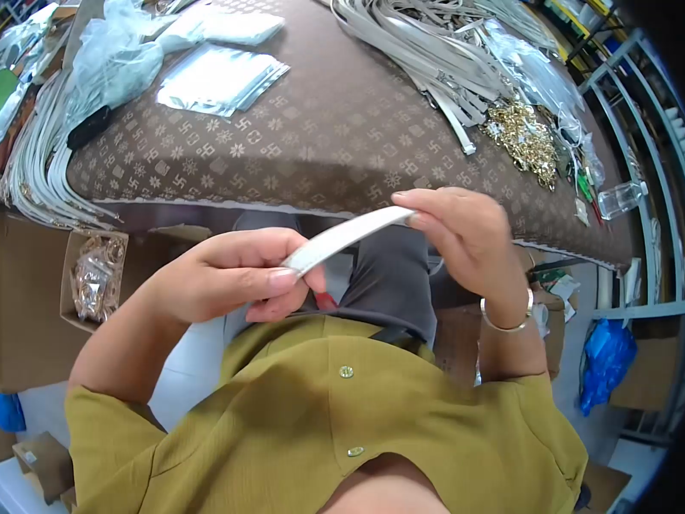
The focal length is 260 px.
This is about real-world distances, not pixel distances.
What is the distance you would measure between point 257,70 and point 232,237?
357mm

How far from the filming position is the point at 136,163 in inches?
11.32

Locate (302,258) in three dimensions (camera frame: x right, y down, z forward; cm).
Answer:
(-2.4, 0.1, 15.8)

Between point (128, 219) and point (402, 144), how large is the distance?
6.114ft

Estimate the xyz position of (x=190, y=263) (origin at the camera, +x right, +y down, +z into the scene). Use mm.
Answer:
(-91, 3, 140)

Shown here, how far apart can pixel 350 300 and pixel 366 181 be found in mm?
242

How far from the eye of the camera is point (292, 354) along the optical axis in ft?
0.827

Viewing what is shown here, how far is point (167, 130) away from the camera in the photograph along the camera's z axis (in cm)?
30.2

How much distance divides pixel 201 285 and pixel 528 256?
3.533 feet

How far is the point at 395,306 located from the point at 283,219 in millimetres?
248

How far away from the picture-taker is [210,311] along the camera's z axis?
5.60 inches

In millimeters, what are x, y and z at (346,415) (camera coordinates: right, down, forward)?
(7, 139, 202)

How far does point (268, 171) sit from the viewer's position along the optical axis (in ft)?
1.065

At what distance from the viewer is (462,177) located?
360mm

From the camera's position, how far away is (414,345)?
0.425 metres

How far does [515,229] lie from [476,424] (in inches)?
13.99

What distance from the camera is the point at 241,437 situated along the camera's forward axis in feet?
0.506

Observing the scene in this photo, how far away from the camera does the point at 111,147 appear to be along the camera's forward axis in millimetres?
282
